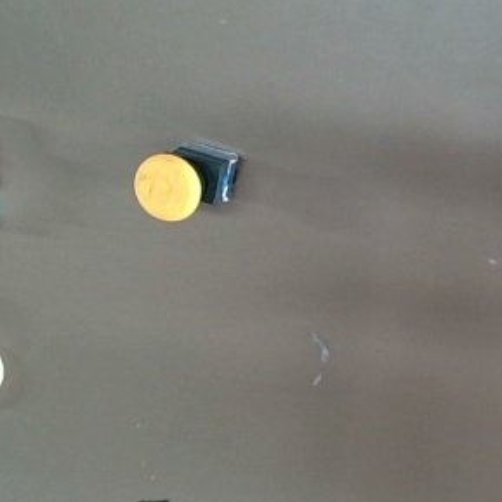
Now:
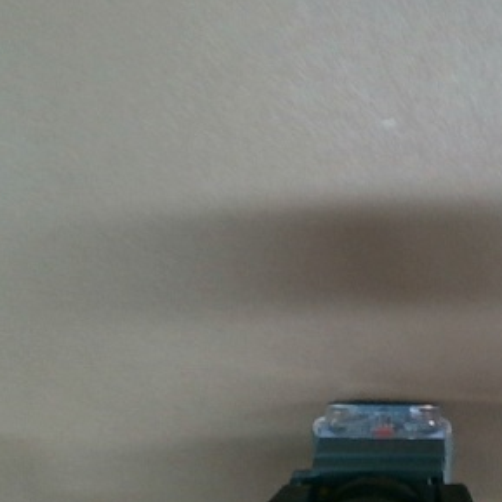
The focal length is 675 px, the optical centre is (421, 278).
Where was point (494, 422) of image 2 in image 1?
[248, 164]
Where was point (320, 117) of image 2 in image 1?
[192, 11]
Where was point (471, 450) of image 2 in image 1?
[237, 174]
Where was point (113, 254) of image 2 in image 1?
[92, 50]
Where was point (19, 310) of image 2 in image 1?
[46, 65]
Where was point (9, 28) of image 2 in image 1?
out of view
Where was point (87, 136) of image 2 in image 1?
out of view
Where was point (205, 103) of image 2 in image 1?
out of view
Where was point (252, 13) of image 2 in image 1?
out of view
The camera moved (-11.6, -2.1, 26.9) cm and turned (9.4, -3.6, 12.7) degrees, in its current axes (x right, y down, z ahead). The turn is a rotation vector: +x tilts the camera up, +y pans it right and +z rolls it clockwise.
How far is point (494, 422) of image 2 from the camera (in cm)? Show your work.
Match in image 1: (248, 164)
Lens distortion: small
Without the rotation = (248, 164) rotated by (-9.4, 3.6, -12.7) degrees = (286, 311)
Shift in x = 286 - 494 = -208 px
Pixels from centre = 286 - 421 = -135 px
Depth = (focal length · move right - pixels from centre · move ahead) / shift = (675 · (-11.6) - (-135) · 26.9) / (-208) = (-7830 - (-3631.5)) / (-208) = -4198.5 / (-208) = 20.2 cm
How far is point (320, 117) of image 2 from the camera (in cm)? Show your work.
Match in image 1: (192, 11)
Lens distortion: small
Without the rotation = (192, 11) rotated by (-9.4, 3.6, -12.7) degrees = (209, 183)
Shift in x = 209 - 320 = -111 px
Pixels from centre = 209 - 421 = -212 px
Depth = (focal length · move right - pixels from centre · move ahead) / shift = (675 · (-11.6) - (-212) · 26.9) / (-111) = (-7830 - (-5702.8)) / (-111) = -2127.2 / (-111) = 19.2 cm
